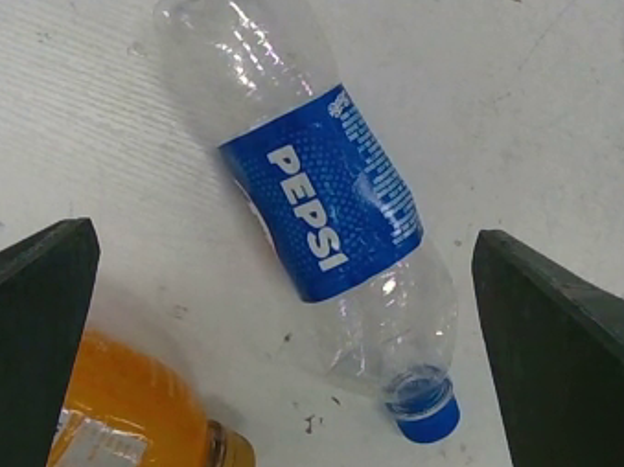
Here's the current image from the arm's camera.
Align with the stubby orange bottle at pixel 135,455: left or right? Left
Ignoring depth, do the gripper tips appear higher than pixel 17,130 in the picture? No
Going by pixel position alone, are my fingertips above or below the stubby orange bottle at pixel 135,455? Above
